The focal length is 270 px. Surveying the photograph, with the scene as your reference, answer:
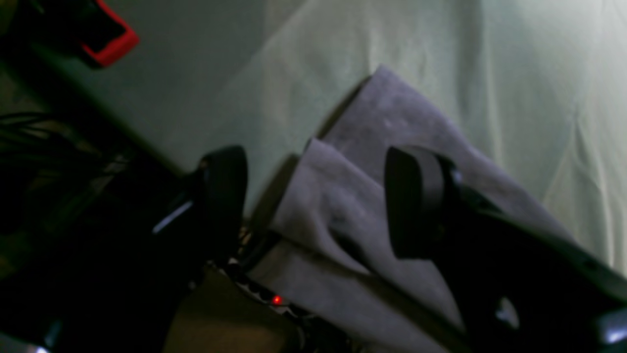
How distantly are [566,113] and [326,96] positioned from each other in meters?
0.225

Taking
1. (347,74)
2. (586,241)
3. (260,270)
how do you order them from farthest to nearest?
(586,241) → (347,74) → (260,270)

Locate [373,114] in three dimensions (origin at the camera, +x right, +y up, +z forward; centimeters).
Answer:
(4.0, 4.7, 19.5)

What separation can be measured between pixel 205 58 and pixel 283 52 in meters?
0.052

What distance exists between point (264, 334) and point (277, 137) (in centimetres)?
87.9

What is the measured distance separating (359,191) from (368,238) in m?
0.032

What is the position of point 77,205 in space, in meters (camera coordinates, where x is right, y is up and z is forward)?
(-0.688, -0.074, 0.748)

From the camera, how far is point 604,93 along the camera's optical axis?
0.254m

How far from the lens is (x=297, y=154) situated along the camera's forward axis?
179 mm

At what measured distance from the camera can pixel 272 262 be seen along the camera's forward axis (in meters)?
0.167

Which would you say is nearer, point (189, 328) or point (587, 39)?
point (587, 39)

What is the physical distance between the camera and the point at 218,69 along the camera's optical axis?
17.4 centimetres

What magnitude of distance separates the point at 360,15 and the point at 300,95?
8.3 cm

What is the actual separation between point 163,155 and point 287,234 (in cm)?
8.9

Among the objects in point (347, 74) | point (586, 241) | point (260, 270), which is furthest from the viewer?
point (586, 241)

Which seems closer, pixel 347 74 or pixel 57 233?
pixel 347 74

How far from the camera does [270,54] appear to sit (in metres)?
0.184

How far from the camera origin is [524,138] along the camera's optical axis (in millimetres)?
224

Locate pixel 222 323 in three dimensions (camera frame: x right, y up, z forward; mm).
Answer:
(-307, -459, 843)

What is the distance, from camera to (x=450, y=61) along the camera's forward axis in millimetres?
216

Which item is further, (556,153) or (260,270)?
(556,153)

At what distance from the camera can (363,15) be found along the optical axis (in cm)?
20.4

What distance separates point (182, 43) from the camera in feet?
0.563
